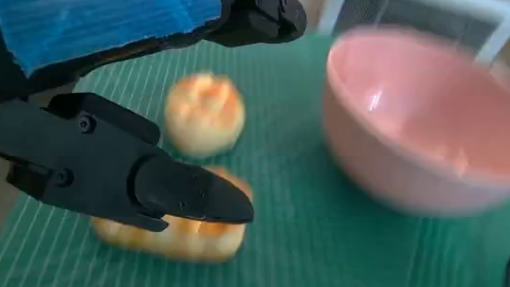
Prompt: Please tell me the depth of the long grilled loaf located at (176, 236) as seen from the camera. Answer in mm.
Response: 241mm from the camera.

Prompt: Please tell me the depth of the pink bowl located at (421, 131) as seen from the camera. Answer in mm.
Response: 398mm from the camera.

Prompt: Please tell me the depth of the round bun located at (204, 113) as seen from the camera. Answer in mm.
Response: 313mm from the camera.

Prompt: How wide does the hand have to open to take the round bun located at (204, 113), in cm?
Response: Just about 7.3cm.

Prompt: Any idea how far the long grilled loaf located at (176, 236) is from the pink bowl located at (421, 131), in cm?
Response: Estimated: 29.5cm.

